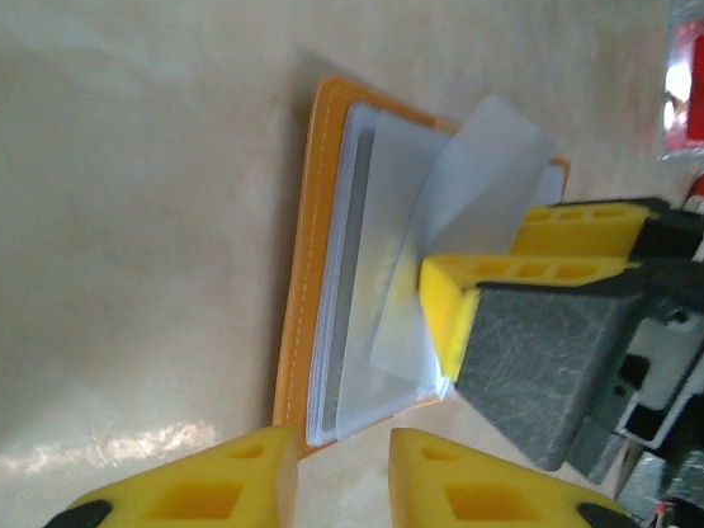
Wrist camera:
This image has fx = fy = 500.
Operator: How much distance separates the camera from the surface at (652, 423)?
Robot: Looks like 12.6 cm.
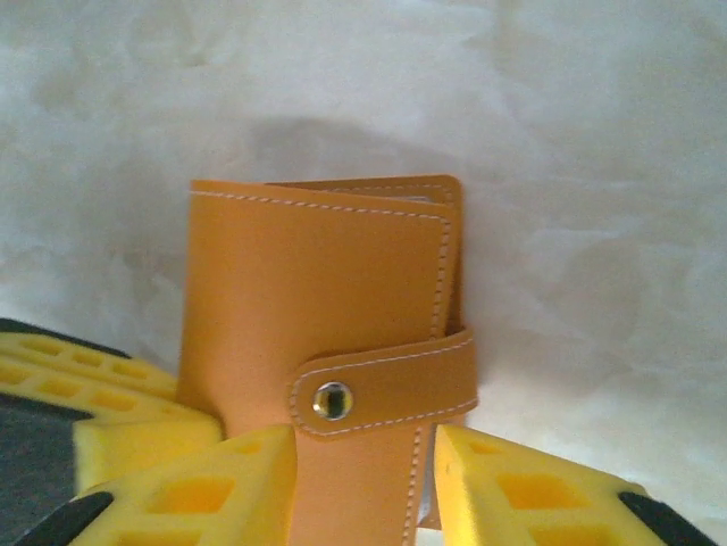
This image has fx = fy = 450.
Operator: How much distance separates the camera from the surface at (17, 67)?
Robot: Looks like 18.2 cm.
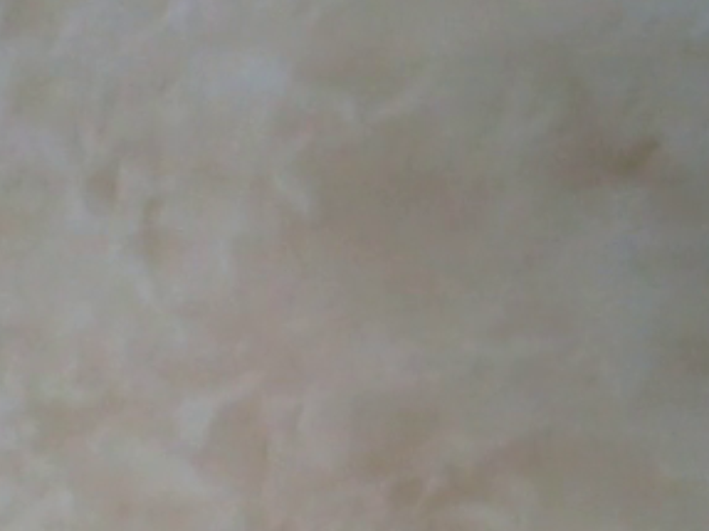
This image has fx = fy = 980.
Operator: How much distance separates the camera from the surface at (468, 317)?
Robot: Looks like 23.4 cm.
